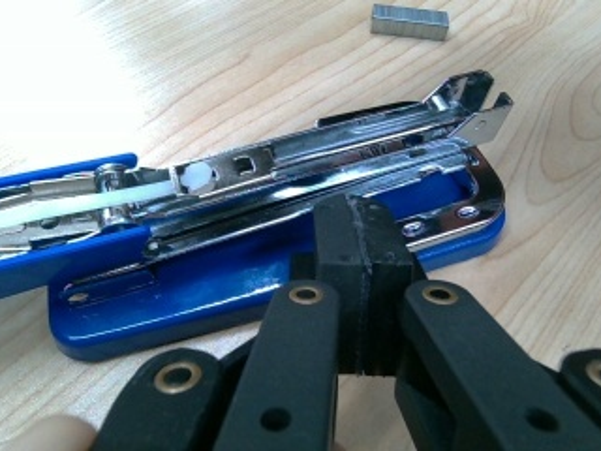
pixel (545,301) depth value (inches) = 4.7
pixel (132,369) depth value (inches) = 4.1
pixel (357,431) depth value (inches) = 3.9
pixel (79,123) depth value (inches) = 6.0
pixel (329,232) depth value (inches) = 3.3
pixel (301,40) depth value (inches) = 7.4
